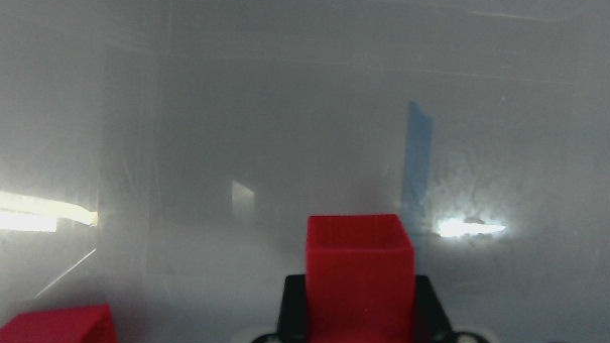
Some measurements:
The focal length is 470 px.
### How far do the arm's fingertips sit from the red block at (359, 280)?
approx 1.0 inches

